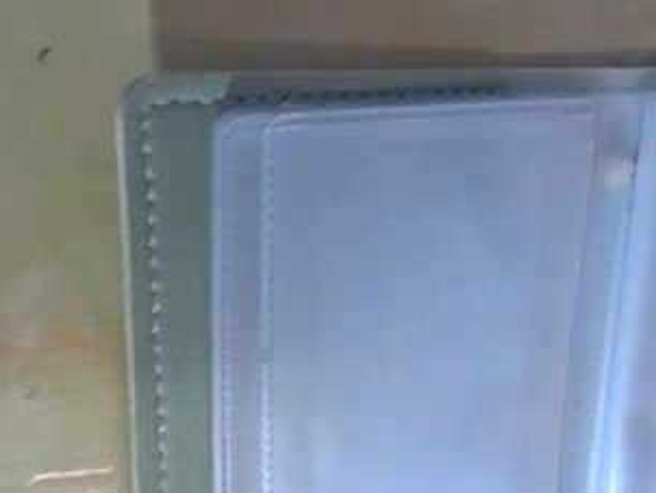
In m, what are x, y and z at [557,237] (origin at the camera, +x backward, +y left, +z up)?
(-0.132, -0.035, 0.001)

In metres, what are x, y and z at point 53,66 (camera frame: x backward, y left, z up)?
(-0.107, 0.035, 0.023)

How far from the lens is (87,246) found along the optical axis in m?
0.114

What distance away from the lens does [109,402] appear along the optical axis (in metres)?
0.121

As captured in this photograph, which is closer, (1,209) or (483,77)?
(1,209)

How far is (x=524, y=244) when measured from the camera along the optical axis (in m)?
0.130

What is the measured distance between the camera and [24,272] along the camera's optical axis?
112 millimetres

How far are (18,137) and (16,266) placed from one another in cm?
1.7

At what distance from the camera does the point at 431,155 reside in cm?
12.1

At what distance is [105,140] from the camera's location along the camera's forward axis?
0.112 meters

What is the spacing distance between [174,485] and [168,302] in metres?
0.029

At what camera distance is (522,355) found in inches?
5.32

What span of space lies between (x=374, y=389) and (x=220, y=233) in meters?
0.033

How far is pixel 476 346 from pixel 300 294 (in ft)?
0.098

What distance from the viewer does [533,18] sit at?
132 millimetres

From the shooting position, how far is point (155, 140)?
0.373 feet

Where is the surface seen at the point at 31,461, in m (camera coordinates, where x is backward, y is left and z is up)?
(-0.119, 0.042, -0.030)

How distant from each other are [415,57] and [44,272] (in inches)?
2.40

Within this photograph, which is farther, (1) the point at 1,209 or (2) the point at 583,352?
(2) the point at 583,352

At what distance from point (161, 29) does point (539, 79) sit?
0.196 feet
